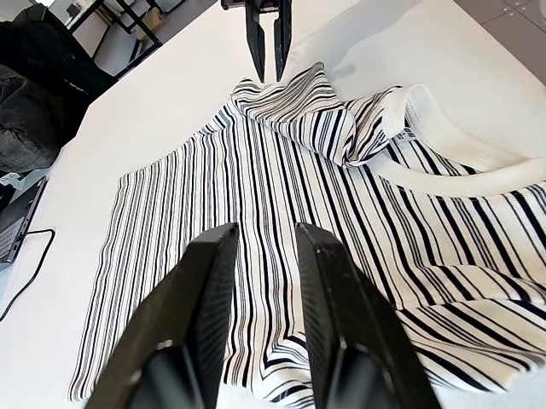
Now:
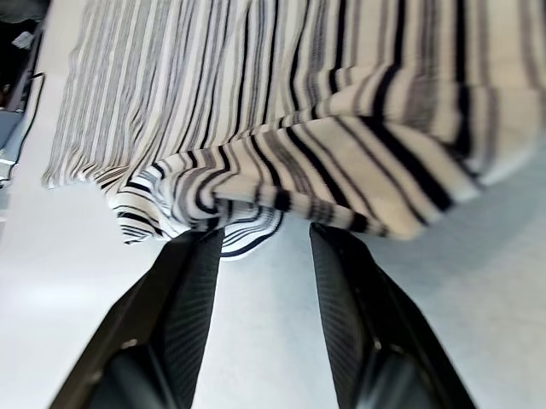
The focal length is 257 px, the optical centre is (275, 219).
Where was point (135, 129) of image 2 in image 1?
hidden
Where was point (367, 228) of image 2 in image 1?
moved
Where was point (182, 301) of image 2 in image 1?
on the gripper
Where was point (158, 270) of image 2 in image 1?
on the gripper
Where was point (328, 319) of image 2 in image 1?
on the gripper
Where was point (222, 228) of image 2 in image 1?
moved
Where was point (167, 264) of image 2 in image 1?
on the gripper
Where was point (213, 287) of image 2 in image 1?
on the gripper
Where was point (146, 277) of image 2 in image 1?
on the gripper
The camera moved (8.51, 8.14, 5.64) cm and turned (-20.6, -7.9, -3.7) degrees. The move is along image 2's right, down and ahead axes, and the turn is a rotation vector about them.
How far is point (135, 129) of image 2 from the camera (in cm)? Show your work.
Match in image 1: hidden, so can't triangulate
Estimated depth ≈ 21.1 cm
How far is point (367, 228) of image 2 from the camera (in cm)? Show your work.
Match in image 1: it moved, so can't triangulate
Estimated depth ≈ 7.6 cm
